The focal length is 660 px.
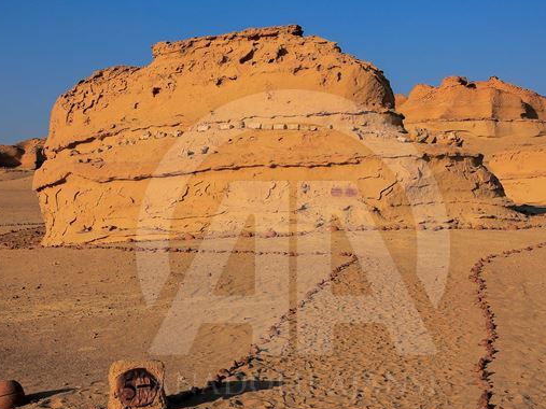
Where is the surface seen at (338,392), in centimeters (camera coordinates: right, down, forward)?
(56, 160, 549)

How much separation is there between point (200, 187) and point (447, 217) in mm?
5565

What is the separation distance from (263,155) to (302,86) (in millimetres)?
2193

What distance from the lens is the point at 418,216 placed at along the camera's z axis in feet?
47.5

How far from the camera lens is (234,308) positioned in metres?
8.92

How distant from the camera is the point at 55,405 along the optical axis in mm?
5507

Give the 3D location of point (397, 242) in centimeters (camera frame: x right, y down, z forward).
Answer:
(248, 76, 1291)

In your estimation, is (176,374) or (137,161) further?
(137,161)

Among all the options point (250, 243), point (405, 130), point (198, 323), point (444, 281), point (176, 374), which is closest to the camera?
point (176, 374)

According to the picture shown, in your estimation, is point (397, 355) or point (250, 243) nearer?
point (397, 355)

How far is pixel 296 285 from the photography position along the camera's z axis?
1002 centimetres

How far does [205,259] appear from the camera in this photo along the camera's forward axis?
39.0 ft

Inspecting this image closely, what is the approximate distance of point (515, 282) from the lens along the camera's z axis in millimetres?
9730

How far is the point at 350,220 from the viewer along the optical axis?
14249 millimetres

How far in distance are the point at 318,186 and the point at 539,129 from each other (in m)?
33.1

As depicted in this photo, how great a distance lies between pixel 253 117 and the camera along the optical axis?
50.0ft

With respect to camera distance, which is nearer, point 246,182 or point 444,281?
point 444,281

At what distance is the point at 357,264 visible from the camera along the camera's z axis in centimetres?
1133

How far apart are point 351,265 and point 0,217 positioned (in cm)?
2048

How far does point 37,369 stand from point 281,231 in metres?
7.84

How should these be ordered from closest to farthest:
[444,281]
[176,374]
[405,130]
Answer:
[176,374] < [444,281] < [405,130]

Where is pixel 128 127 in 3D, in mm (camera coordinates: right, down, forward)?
(-3596, -1907, 16688)

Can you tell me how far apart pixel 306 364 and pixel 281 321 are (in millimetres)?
1782
